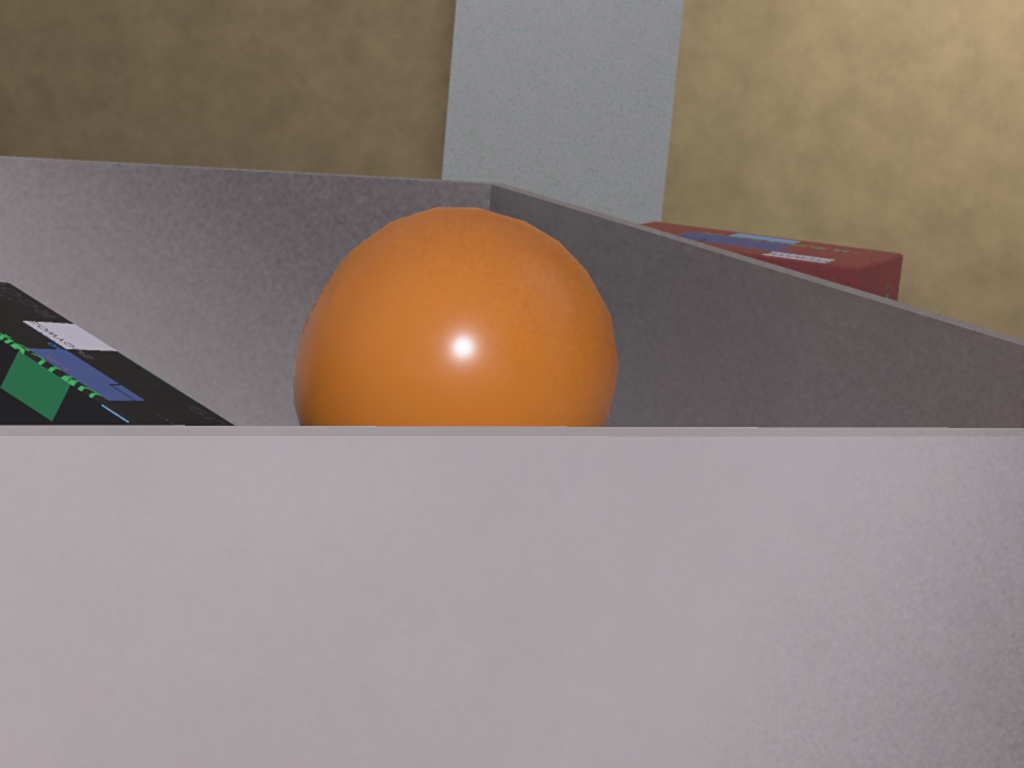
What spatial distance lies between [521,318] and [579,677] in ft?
0.534

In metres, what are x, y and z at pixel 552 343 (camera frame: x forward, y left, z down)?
(0.442, -0.009, -0.009)

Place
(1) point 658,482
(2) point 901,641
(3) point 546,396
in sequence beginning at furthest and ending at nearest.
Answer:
(3) point 546,396
(2) point 901,641
(1) point 658,482

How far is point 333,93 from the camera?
3.497 meters

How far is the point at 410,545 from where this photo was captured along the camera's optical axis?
0.896 ft

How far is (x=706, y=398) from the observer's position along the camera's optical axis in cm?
53.0

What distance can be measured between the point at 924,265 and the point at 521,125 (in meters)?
1.206

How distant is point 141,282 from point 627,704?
0.374 meters

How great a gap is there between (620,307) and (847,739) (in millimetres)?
282

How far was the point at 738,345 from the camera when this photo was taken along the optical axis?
0.515 metres

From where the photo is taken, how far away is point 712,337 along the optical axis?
527 mm

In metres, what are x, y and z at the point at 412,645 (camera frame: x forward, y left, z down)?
(0.276, 0.014, 0.036)

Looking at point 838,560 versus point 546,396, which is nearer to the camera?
point 838,560

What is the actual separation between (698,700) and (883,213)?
3.122m

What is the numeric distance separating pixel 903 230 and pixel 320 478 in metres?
3.160

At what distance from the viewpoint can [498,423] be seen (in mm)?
438

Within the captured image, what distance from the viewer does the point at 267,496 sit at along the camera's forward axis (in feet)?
0.865

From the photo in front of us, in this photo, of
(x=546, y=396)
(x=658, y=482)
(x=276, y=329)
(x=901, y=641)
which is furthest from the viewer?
(x=276, y=329)

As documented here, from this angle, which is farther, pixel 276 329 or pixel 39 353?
pixel 276 329

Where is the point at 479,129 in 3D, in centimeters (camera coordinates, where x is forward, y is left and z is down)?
(235.2, 3.8, -30.0)

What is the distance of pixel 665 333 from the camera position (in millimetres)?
552

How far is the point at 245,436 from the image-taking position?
0.261m
